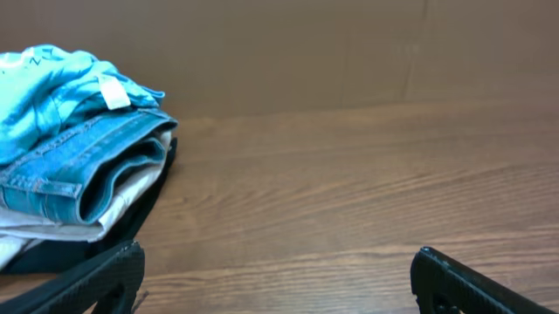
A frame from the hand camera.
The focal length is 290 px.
Sideways distance, fingertips to the black garment located at (55, 255)? I need it in mm. Count right as positive.
-239
how much further forward from fingertips to the black garment located at (55, 255)
I need it in mm.
150
